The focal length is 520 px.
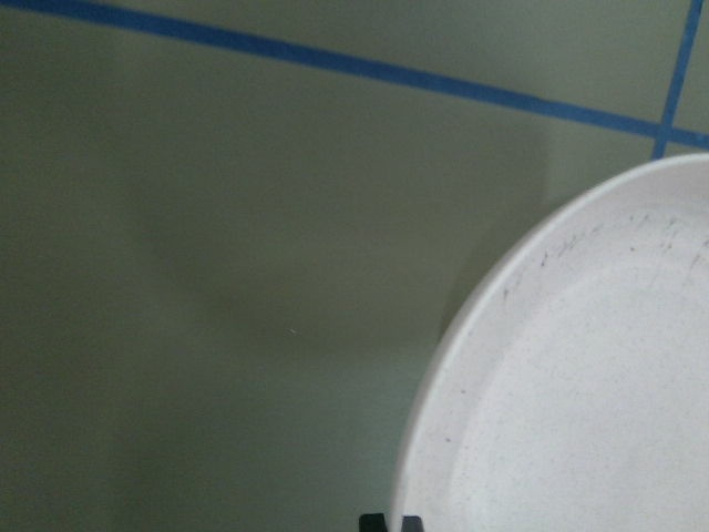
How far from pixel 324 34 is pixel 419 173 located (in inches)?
3.72

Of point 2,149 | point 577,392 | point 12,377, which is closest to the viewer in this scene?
point 577,392

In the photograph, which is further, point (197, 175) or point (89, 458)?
point (89, 458)

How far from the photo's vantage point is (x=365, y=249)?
315 mm

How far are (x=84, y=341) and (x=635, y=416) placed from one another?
0.898 feet

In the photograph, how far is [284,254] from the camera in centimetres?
30.4

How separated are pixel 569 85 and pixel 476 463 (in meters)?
0.252

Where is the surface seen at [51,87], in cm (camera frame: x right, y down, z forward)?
(-15.1, -9.1, 25.6)

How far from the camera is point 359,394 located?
33.8cm

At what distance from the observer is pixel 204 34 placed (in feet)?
0.876

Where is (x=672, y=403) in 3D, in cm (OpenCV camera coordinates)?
(12.1, 5.1, 19.6)

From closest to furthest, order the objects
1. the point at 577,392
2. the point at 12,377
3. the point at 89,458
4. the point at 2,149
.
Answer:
the point at 577,392
the point at 2,149
the point at 12,377
the point at 89,458

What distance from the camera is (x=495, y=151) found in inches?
12.62

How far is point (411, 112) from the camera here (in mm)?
302

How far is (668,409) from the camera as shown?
195mm

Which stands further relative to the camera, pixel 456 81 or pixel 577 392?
pixel 456 81

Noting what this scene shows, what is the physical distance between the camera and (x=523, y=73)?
313mm

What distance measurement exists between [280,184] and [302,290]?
0.213 feet

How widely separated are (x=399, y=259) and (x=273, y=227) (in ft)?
0.265

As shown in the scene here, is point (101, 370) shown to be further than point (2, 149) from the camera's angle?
Yes

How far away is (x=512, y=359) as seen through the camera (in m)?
0.177

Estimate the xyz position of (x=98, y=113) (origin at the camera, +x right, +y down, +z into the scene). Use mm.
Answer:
(-132, -80, 264)

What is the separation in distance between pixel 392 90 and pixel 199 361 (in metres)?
0.195
